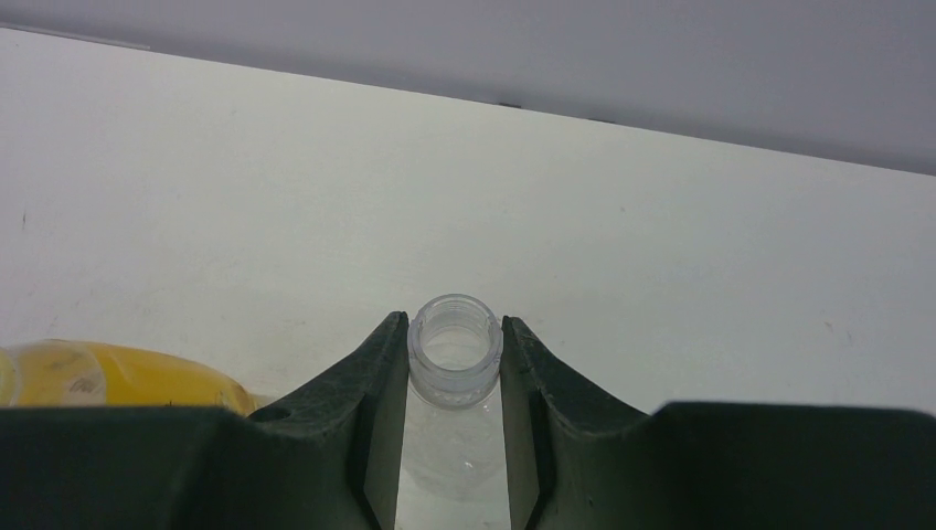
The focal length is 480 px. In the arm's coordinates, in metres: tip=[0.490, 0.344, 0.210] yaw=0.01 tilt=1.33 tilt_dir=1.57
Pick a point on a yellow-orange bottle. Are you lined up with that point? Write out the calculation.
Yellow-orange bottle: at (56, 372)
Where the gripper would land if it went straight down: (446, 417)
Error right in the picture ≈ -0.122 m
Error up in the picture ≈ -0.016 m (measured parallel to the ground, though from here the point appears above the landing spot)
Picture right, in the arm's axes = (cos(yaw), sin(yaw)) = (cos(0.01), sin(0.01)) = (1.000, 0.010)
Picture up, in the arm's axes = (-sin(yaw), cos(yaw)) = (-0.010, 1.000)
Move = error right × picture right + error up × picture up = -0.122 × (1.000, 0.010) + (-0.016) × (-0.010, 1.000) = (-0.122, -0.017) m
Target = tip + move = (0.490, 0.344) + (-0.122, -0.017) = (0.368, 0.327) m
Length of the move = √((-0.122)² + (-0.017)²) = 0.123 m
Lined up (within 0.02 m)? 0.123 ≥ 0.02, so no
